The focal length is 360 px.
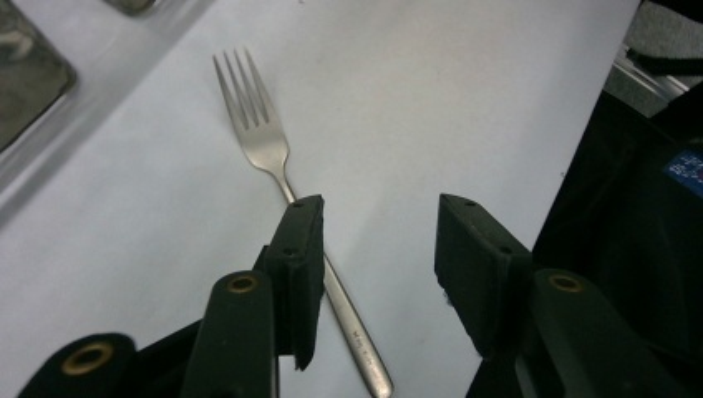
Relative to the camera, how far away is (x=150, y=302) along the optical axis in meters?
0.171

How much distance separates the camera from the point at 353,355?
7.25 inches

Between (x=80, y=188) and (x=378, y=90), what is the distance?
167mm

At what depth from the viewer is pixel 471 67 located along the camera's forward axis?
23.5 cm

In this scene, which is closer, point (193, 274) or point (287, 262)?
point (287, 262)

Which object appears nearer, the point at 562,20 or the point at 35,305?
the point at 35,305

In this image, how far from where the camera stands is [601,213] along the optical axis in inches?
10.82

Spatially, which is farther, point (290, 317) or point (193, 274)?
point (193, 274)

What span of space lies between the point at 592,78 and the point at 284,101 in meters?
0.218

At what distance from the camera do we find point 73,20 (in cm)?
19.0

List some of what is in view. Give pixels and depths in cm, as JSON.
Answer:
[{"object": "fork", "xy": [274, 158], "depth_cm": 19.6}]

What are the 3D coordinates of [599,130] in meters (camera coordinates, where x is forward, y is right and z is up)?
(0.300, 0.209, 0.058)

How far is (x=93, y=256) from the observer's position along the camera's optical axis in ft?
0.557

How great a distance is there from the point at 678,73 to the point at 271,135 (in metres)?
1.574

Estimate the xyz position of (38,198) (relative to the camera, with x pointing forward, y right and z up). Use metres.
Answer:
(0.170, -0.149, 0.001)

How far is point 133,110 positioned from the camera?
18.7 cm

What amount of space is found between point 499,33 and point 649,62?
1.354 metres

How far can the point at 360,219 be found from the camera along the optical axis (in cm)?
20.0
